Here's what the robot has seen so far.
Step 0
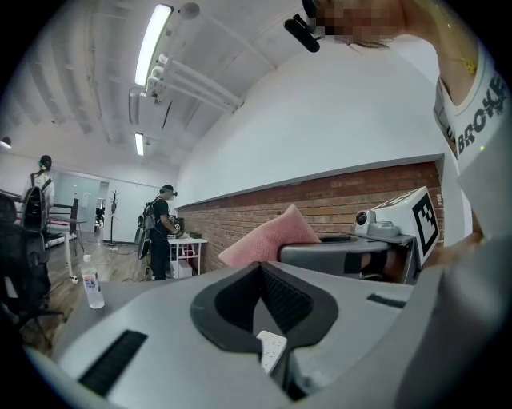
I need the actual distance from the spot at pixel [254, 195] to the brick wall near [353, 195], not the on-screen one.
3.0 ft

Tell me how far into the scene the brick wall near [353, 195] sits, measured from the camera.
2.1 ft

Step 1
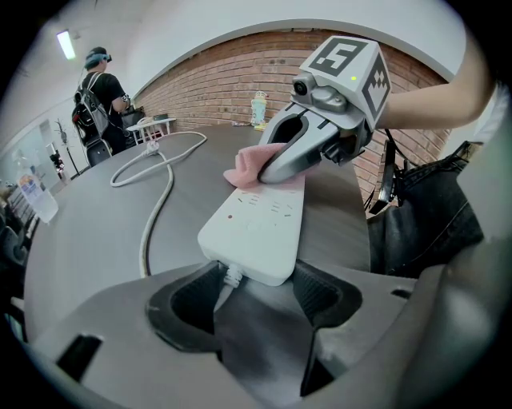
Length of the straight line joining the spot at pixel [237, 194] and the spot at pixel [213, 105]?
4.2 ft

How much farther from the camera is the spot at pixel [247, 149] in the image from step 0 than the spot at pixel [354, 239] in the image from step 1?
3.7 ft

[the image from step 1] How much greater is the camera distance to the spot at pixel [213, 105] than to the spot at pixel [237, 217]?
2.7 ft

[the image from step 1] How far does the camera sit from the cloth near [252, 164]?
0.4 ft

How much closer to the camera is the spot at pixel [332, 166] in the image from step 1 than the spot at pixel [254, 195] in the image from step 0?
3.1 ft

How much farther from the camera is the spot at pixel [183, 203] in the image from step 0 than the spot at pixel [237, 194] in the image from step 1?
9.3 ft

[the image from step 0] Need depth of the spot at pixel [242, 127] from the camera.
4.7 ft

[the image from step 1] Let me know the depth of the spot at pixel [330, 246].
0.4 ft

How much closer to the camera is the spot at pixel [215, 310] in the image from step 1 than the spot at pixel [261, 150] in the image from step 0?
3.4 ft

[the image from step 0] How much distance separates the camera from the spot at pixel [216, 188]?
5.5 ft

